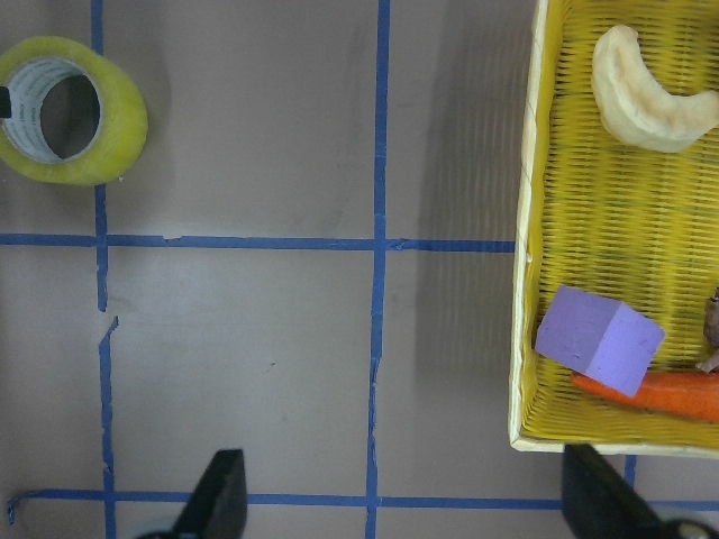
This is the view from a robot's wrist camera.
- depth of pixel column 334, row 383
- 471 mm
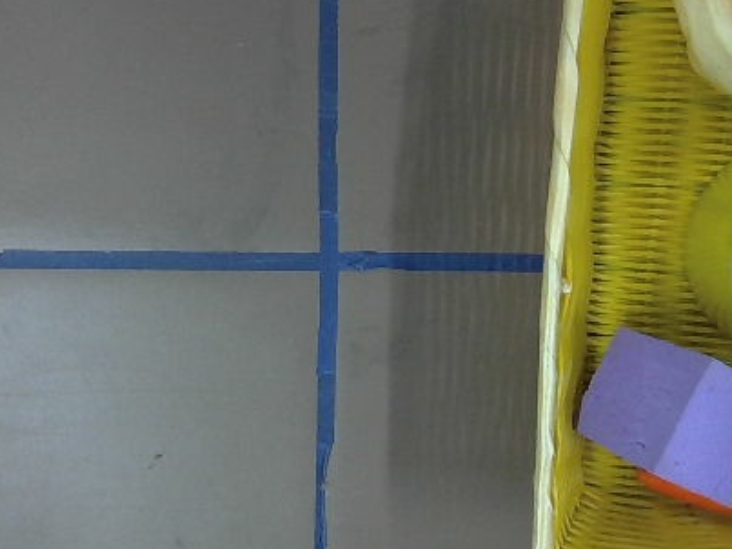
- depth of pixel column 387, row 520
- 472 mm
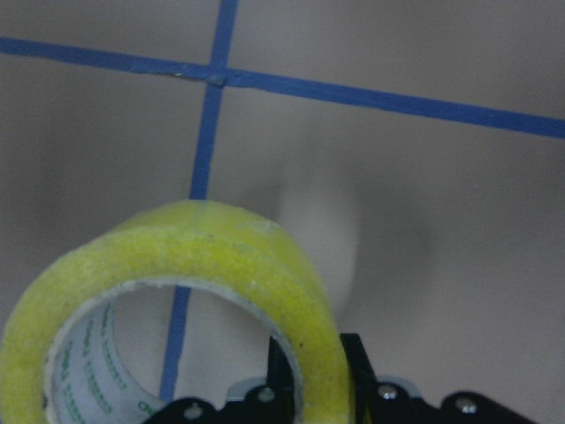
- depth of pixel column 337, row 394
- 124 mm
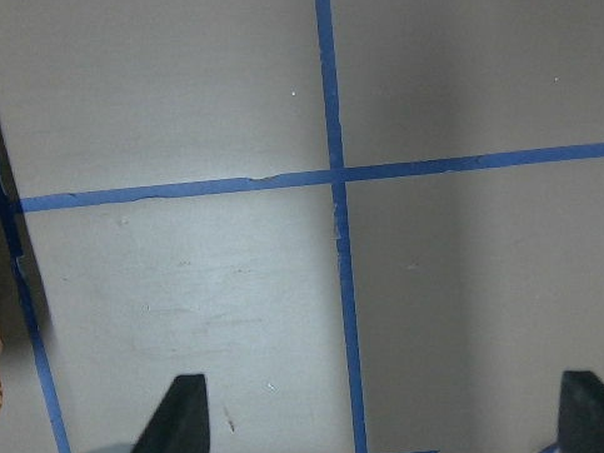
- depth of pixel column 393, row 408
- 462 mm
